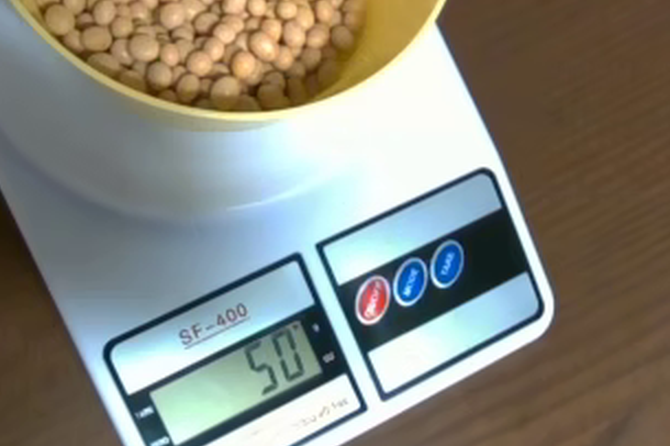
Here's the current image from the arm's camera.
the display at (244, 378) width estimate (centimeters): 1.8
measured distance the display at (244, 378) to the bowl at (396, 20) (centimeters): 11.2
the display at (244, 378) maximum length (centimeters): 5.1
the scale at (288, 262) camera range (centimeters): 22.5
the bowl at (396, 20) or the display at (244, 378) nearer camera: bowl
